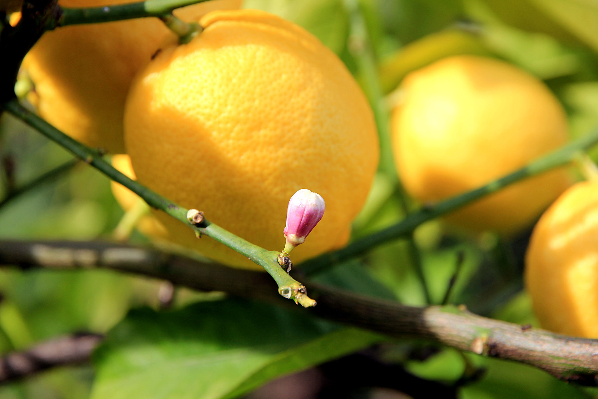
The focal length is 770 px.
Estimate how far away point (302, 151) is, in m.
0.218
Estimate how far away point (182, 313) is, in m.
0.295
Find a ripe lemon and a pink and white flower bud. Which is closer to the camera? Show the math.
Ripe lemon: at (252, 133), depth ≈ 21.6 cm
Pink and white flower bud: at (302, 217), depth ≈ 17.8 cm
Comparison: 17.8 < 21.6
Answer: pink and white flower bud
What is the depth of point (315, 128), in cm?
21.9
